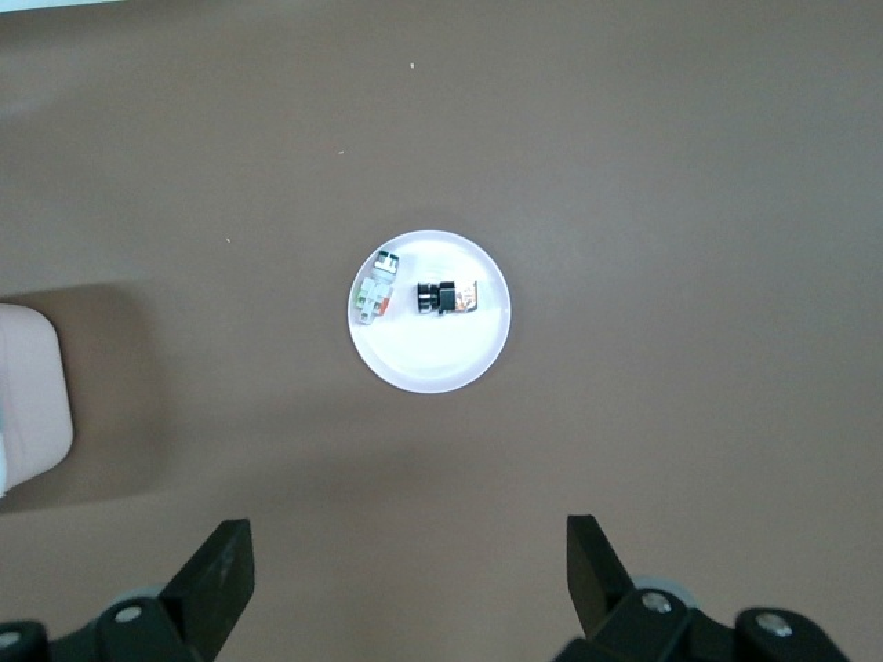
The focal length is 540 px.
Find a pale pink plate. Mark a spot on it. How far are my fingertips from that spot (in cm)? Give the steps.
Where the fingertips would meet: pixel (409, 527), depth ~ 16.4 cm
Pale pink plate: pixel (429, 363), depth ~ 62.4 cm
Forward = object depth - fingertip depth = 62.4 - 16.4 = 46.0 cm
Right of the fingertips ~ -0.7 cm
Down from the fingertips ~ -2.5 cm
Distance = sqrt(forward**2 + right**2 + down**2) = sqrt(46.0**2 + (-0.7)**2 + (-2.5)**2) = 46.1 cm
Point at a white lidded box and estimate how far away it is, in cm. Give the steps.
Position in the image: (28, 400)
Opposite edges: (37, 311), (37, 476)
Size in the image = 476 - 311 = 165 px
Physical size ~ 18.5 cm
Depth = focal length * physical size / size in the image = 540 * 18.5 / 165 = 60.5 cm
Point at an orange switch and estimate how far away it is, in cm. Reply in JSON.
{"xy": [444, 297], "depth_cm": 59.8}
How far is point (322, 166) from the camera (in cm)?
61.9
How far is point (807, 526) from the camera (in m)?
0.622
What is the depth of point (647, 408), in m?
0.621
